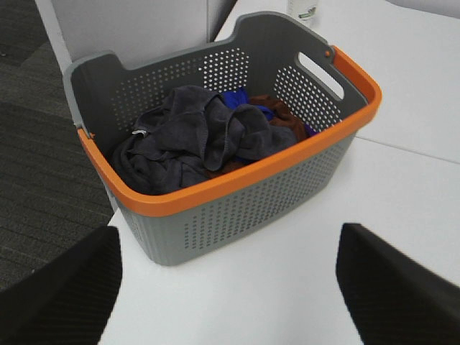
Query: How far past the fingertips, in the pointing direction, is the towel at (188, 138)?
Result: About 395 millimetres
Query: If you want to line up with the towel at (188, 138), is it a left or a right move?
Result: Left
